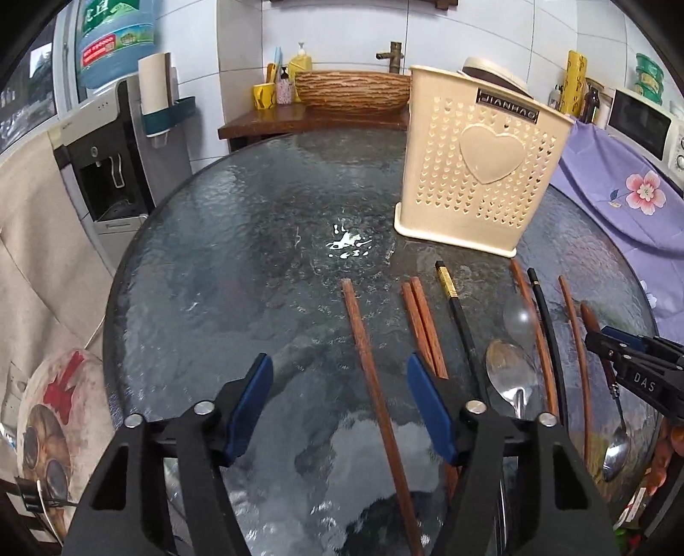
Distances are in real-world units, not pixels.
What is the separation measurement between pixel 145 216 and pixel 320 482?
0.796 metres

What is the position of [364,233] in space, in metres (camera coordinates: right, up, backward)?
(0.022, 0.051, -0.246)

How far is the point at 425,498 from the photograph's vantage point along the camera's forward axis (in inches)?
3.95

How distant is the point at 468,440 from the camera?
0.203ft

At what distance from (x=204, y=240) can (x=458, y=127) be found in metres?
0.250

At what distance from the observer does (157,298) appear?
18.5cm

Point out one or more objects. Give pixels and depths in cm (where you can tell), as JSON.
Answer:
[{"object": "wooden chopstick", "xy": [367, 355], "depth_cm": 16.1}, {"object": "round glass table", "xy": [239, 239]}, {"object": "steel spoon", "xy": [511, 376], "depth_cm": 13.3}, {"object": "basket-like basin", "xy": [350, 92], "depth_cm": 56.8}, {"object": "cream perforated utensil holder", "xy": [479, 171], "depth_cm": 17.6}, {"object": "water dispenser", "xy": [102, 162]}]

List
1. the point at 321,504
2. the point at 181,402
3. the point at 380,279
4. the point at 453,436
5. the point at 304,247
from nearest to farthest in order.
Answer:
the point at 453,436 < the point at 321,504 < the point at 181,402 < the point at 380,279 < the point at 304,247

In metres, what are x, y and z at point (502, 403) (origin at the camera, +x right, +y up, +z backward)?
(0.101, -0.073, -0.131)

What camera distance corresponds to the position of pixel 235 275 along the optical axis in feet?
0.675

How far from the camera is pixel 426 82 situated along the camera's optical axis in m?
0.135

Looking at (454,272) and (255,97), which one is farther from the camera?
(255,97)

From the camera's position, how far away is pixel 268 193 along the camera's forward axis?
301mm

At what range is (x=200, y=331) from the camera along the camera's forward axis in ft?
0.550

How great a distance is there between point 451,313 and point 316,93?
0.721 metres

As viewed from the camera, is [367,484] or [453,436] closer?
[453,436]

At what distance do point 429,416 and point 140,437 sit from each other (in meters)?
0.099

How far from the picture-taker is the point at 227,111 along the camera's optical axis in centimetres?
64.4
